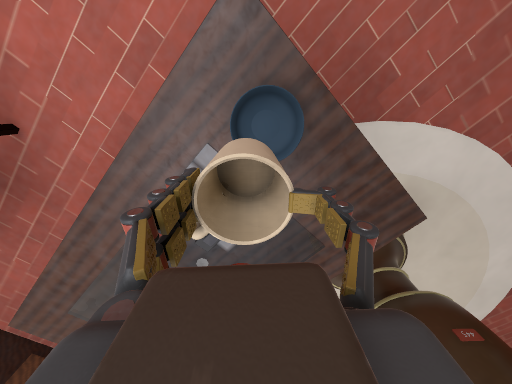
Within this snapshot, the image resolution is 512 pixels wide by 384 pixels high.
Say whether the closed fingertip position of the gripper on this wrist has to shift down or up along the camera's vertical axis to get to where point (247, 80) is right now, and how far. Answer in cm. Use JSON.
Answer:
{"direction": "up", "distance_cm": 22.9}

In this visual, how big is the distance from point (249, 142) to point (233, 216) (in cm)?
8.1

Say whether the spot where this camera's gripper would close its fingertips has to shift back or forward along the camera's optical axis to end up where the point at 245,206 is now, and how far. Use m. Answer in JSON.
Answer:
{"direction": "forward", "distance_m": 0.058}

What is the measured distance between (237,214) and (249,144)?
0.262ft

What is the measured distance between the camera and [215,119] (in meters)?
0.403

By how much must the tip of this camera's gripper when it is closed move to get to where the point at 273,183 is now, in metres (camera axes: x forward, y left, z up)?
(0.063, -0.028, 0.012)

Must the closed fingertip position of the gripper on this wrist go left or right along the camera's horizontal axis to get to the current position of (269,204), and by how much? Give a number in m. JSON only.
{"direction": "right", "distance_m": 0.021}

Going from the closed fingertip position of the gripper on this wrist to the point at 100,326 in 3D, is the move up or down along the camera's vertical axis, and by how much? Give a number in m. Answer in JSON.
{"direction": "down", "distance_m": 0.031}

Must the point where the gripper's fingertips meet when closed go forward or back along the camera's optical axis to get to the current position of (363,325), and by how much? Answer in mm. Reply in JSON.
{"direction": "back", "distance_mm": 127}

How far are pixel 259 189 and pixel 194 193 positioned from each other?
4.45 inches

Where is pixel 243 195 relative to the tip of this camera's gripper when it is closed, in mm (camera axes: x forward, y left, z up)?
(79, 12, -3)

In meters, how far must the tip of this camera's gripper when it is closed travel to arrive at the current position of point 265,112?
0.283

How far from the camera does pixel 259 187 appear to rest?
0.800ft

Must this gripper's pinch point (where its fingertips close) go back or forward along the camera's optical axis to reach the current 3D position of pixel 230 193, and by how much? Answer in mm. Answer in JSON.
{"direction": "forward", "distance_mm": 75}

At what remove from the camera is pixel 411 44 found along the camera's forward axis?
2.456 feet

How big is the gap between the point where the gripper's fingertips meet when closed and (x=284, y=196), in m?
0.034

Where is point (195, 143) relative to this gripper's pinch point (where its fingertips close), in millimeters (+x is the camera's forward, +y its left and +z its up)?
(256, 135, 114)

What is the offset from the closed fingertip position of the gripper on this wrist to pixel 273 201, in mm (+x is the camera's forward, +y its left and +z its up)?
(36, -25, -9)

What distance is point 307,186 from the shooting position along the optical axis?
1.551ft

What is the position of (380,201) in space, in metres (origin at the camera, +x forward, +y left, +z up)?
(0.493, -0.336, -0.026)
